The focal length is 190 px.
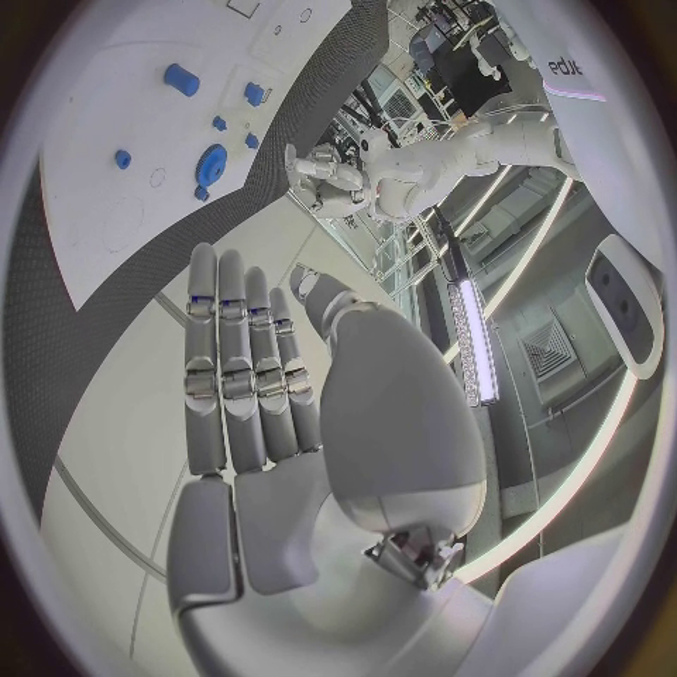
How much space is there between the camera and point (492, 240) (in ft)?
7.960

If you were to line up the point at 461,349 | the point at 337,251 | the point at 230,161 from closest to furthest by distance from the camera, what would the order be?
the point at 230,161
the point at 461,349
the point at 337,251

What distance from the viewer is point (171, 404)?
34.64 inches

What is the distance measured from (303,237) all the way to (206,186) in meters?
1.274

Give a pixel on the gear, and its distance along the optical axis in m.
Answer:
(212, 165), 0.216 m

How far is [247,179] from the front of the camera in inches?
15.18

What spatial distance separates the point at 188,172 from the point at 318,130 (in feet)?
1.685

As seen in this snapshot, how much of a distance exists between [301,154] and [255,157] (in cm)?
30.7

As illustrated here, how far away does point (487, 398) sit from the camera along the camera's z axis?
0.470 meters

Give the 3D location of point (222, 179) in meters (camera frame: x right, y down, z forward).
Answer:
(-0.219, -0.254, 0.290)

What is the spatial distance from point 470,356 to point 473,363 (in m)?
0.022

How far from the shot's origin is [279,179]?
58.6 cm

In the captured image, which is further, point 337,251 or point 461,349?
point 337,251

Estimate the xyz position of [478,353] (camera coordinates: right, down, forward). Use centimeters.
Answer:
(48.3, 3.6, 52.0)

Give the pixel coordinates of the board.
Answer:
(107, 157)

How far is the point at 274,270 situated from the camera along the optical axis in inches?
51.45

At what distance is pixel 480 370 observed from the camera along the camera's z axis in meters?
0.507

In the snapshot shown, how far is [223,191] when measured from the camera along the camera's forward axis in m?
0.325
